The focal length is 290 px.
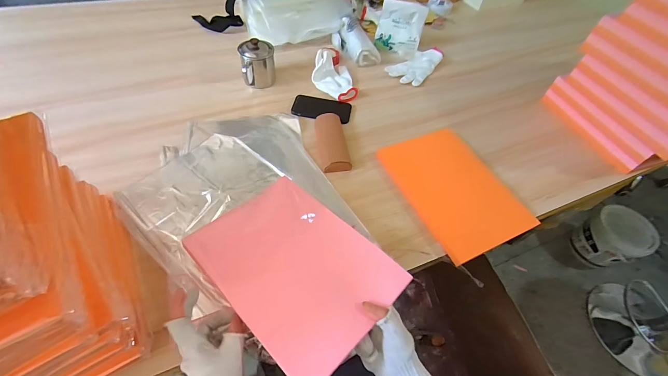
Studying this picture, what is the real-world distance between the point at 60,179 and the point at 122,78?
1.605 ft

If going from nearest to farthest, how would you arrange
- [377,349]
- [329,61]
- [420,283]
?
[377,349], [329,61], [420,283]

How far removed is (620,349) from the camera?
1.40 meters

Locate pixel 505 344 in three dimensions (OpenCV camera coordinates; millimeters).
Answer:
(521, 476, 875)

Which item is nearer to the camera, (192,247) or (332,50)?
(192,247)

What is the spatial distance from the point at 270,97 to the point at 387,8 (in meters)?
0.53

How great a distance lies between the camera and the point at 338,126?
69.5 centimetres

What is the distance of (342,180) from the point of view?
0.62m

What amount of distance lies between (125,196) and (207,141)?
19.5 centimetres

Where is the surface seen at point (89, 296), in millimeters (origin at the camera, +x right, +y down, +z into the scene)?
(-264, 117, 311)

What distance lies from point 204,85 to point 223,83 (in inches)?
2.06

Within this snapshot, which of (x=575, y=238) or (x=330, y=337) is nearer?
(x=330, y=337)

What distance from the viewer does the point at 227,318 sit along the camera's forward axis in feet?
1.29

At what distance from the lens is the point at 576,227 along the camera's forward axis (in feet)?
6.02

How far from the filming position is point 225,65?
854 millimetres

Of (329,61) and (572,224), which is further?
(572,224)

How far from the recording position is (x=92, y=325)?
0.29 m

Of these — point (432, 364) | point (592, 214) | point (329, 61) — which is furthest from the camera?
point (592, 214)

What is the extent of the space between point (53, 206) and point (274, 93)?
0.56m

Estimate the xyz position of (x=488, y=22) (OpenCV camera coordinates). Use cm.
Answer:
(60.2, -64.2, 111.8)

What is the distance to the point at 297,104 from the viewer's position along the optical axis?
2.497 feet

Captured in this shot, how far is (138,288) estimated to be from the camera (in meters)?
0.44

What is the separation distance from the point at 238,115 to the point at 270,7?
0.43 metres
